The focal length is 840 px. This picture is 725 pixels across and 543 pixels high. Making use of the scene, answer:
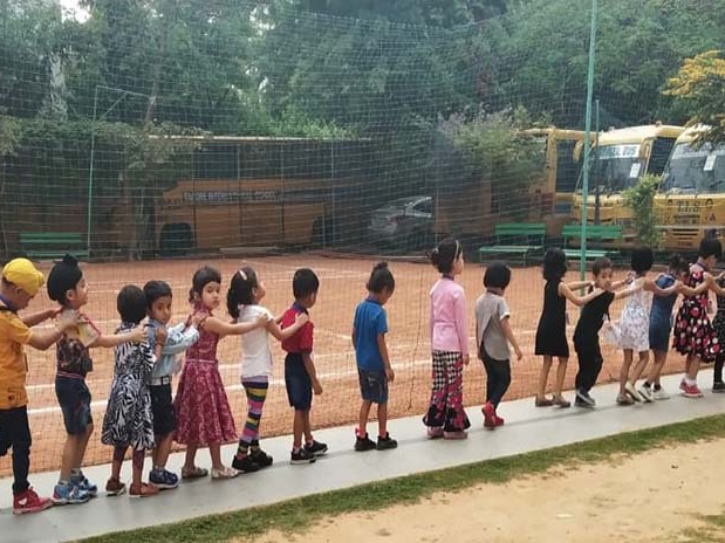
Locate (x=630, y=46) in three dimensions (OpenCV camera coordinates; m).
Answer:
(5.94, -5.00, 18.58)

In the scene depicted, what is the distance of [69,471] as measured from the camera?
3.99 metres

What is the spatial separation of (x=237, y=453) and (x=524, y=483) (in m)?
1.54

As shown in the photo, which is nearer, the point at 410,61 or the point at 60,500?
the point at 60,500

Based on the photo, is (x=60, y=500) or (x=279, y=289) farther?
(x=279, y=289)

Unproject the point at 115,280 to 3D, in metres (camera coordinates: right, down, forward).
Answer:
(-4.05, 0.14, 13.68)

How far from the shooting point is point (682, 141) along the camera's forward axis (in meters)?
16.4

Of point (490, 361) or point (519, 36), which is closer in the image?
point (490, 361)

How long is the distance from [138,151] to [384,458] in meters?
6.64

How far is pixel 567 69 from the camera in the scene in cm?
1547

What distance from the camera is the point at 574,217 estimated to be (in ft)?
56.4

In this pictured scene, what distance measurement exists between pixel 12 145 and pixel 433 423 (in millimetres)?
6546

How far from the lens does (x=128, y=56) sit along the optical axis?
8.52m

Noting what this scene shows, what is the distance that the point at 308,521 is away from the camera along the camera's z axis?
3803 millimetres

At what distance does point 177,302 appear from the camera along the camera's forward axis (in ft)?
39.6

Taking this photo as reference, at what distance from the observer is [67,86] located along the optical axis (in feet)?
28.8

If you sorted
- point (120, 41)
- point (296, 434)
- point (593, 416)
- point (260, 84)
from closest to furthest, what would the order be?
1. point (296, 434)
2. point (593, 416)
3. point (120, 41)
4. point (260, 84)

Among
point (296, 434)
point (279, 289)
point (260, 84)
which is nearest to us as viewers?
point (296, 434)

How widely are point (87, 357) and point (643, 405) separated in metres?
3.88

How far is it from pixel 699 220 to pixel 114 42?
1126 cm

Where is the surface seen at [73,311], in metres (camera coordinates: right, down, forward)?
(-1.33, 0.19, 3.84)

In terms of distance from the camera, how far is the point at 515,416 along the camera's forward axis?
566 cm

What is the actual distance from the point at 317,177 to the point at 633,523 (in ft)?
30.6
